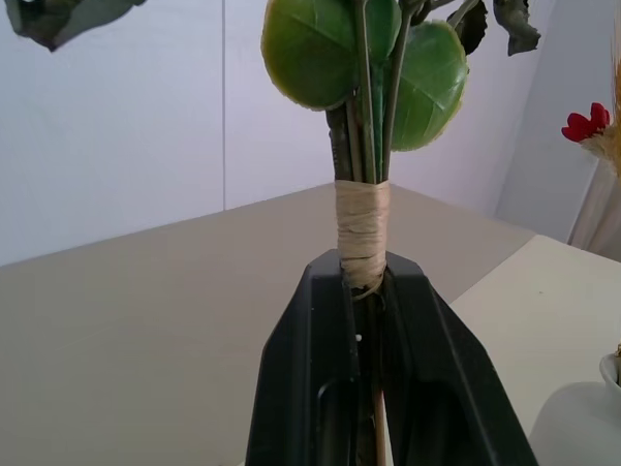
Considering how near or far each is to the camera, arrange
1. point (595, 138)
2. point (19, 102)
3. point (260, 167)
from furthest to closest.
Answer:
point (260, 167), point (19, 102), point (595, 138)

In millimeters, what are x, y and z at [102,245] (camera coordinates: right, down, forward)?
(-288, 17, 570)

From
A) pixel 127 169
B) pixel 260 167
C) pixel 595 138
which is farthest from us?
pixel 260 167

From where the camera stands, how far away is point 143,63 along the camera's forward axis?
51.1cm

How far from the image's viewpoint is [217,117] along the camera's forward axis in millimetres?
616

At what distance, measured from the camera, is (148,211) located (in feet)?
1.906

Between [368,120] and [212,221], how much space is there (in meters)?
0.632

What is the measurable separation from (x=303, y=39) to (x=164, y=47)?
1.724 feet

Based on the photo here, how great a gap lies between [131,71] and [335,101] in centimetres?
51.0

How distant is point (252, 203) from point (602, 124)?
56.4 centimetres

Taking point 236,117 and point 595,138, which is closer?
point 595,138

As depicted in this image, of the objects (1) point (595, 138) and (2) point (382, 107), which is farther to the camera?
(1) point (595, 138)

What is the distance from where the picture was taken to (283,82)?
3.17 inches

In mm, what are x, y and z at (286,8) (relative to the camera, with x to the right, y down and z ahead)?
(-4, -41, 74)

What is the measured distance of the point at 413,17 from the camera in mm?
81

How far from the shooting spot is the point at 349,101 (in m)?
0.080

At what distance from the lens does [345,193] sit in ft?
0.257

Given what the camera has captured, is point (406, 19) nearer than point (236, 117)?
Yes

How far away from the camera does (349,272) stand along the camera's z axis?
82 mm

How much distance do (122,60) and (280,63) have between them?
1.638 feet

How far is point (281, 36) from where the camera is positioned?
3.00 inches

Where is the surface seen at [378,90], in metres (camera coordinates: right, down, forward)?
(0.013, -0.027, 0.079)

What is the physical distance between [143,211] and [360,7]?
0.557 meters
